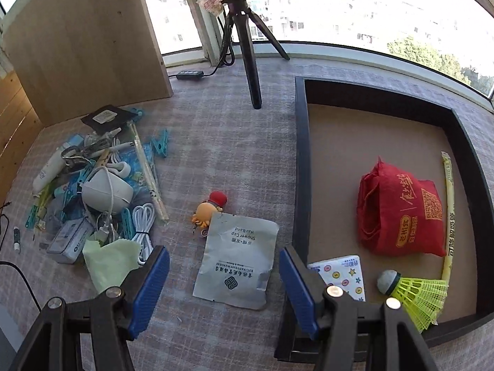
[request] What's the actual width across the shower cap packet?
Options: 13.8 cm | 7.4 cm
[reply] 7.4 cm
[request] Find the distance between the shower cap packet and the camera.
Options: 9.8 cm | 21.2 cm
[reply] 21.2 cm
